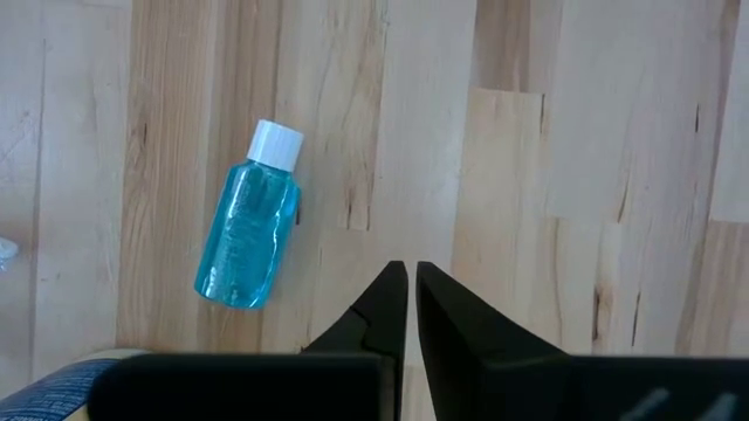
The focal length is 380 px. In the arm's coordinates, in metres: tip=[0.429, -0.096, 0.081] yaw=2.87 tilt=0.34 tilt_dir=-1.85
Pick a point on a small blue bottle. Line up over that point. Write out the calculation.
Small blue bottle: at (253, 220)
Going straight down, the gripper lands at: (394, 244)
Gap right in the picture: about -0.068 m
Gap up in the picture: about 0.012 m
Picture right, in the arm's axes = (cos(yaw), sin(yaw)) = (cos(2.87), sin(2.87)) = (-0.963, 0.268)
Picture up, in the arm's axes = (-sin(yaw), cos(yaw)) = (-0.268, -0.963)
Move = gap right * picture right + gap up * picture up = -0.068 * (-0.963, 0.268) + 0.012 * (-0.268, -0.963) = (0.062, -0.030) m
Goal = tip + move = (0.429, -0.096) + (0.062, -0.030) = (0.491, -0.126) m
Distance to move = sqrt(0.062^2 + (-0.030)^2) = 0.069 m
Already lined up (within 0.02 m)? 0.069 >= 0.02, so no
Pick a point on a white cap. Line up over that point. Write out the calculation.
White cap: at (276, 140)
Going straight down, the gripper lands at: (394, 244)
Gap right in the picture: about -0.056 m
Gap up in the picture: about 0.050 m
Picture right, in the arm's axes = (cos(yaw), sin(yaw)) = (cos(2.87), sin(2.87)) = (-0.963, 0.268)
Picture up, in the arm's axes = (-sin(yaw), cos(yaw)) = (-0.268, -0.963)
Move = gap right * picture right + gap up * picture up = -0.056 * (-0.963, 0.268) + 0.050 * (-0.268, -0.963) = (0.041, -0.063) m
Goal = tip + move = (0.429, -0.096) + (0.041, -0.063) = (0.470, -0.159) m
Distance to move = sqrt(0.041^2 + (-0.063)^2) = 0.075 m
Already lined up (within 0.02 m)? 0.075 >= 0.02, so no
